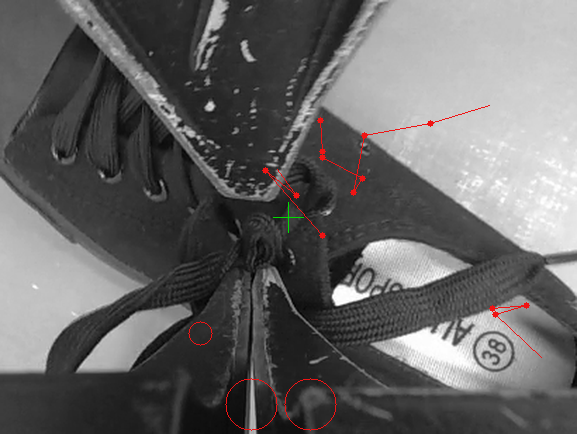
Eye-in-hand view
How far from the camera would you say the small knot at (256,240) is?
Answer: 140 millimetres
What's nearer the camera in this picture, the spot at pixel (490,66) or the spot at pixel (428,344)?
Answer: the spot at pixel (428,344)
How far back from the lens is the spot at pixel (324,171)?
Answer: 156 millimetres
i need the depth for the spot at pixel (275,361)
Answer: 83 millimetres
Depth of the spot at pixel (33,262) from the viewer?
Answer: 207 millimetres
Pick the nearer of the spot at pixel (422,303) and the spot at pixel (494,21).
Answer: the spot at pixel (422,303)
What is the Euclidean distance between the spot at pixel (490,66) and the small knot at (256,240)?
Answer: 131 millimetres
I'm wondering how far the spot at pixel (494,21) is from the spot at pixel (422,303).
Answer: 141 millimetres
